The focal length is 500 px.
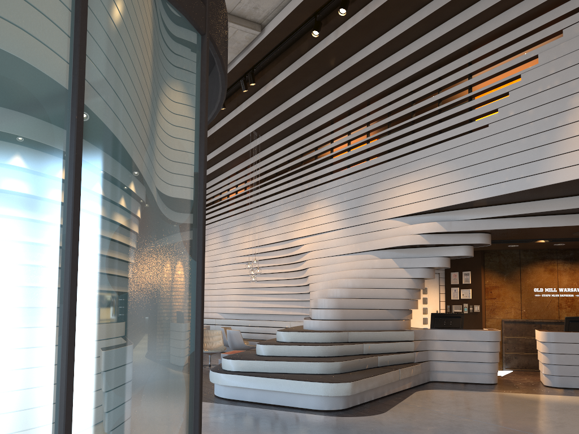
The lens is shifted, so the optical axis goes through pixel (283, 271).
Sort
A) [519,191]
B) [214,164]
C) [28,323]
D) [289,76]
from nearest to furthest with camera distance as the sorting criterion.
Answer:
[28,323], [519,191], [289,76], [214,164]

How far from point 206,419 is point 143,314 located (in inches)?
173

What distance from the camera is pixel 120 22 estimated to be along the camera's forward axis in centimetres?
158

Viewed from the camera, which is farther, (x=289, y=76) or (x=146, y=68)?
(x=289, y=76)

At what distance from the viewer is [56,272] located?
137 centimetres

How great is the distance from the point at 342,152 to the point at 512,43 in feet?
13.0

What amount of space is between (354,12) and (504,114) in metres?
2.87

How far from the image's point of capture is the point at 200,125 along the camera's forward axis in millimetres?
1987

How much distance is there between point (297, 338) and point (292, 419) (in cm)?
209

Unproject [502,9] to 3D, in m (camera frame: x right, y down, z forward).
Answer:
(3.02, -3.61, 6.88)

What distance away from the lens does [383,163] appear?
9.11 metres

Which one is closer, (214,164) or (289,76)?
(289,76)

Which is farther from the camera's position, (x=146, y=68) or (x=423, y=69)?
(x=423, y=69)

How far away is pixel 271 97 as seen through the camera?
10.7 meters

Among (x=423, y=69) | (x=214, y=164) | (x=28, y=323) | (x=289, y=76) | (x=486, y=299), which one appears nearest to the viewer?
(x=28, y=323)

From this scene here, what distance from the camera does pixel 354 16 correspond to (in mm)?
7933

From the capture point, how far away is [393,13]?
25.0 feet

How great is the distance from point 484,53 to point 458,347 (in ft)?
15.5

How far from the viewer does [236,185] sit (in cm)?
1477

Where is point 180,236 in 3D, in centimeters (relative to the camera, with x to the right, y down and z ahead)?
(-38, -13, 183)

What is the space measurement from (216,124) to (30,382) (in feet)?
39.9

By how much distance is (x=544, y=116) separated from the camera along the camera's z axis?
21.3ft

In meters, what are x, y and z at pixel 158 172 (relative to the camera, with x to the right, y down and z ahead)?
(-0.43, -0.34, 1.71)
